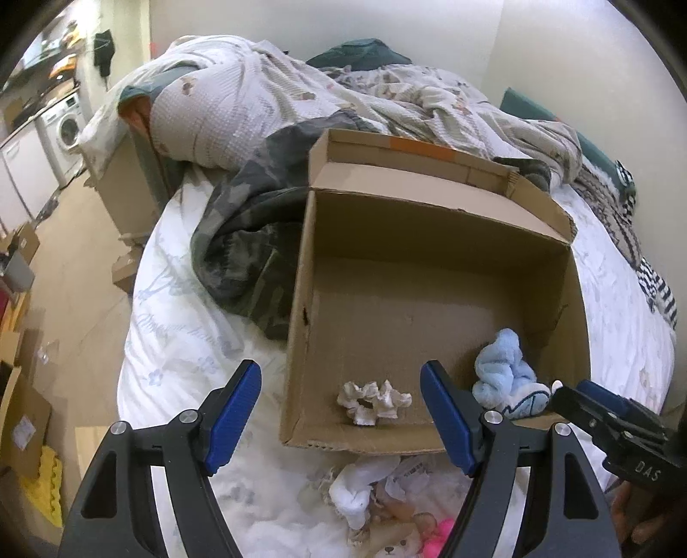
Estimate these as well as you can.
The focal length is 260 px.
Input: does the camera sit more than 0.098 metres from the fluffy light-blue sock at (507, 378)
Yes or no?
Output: Yes.
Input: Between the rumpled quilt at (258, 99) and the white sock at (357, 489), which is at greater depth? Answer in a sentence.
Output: Given the rumpled quilt at (258, 99) and the white sock at (357, 489), the farther one from the lens is the rumpled quilt.
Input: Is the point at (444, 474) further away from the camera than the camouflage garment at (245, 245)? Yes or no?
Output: No.
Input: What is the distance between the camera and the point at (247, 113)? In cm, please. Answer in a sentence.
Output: The estimated depth of the point at (247, 113) from the camera is 34.3 centimetres.
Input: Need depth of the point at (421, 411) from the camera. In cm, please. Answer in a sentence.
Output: The point at (421, 411) appears at a camera distance of 23.6 centimetres.
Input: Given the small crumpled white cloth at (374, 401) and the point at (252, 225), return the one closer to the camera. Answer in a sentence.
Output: Between the small crumpled white cloth at (374, 401) and the point at (252, 225), the lens is nearest to the small crumpled white cloth at (374, 401).
